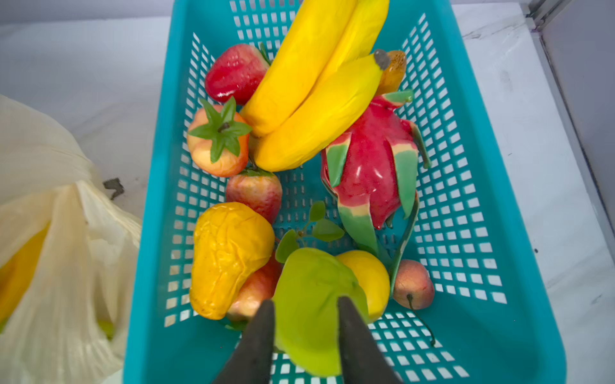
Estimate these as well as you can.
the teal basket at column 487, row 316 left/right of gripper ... Right.
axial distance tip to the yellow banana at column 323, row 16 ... 11 centimetres.
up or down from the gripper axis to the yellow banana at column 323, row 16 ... Up.
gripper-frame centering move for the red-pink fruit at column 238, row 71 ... 6 centimetres to the left; 9 centimetres up.
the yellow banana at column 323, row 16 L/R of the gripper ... Right.
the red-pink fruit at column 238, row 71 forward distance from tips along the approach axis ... 18 centimetres.
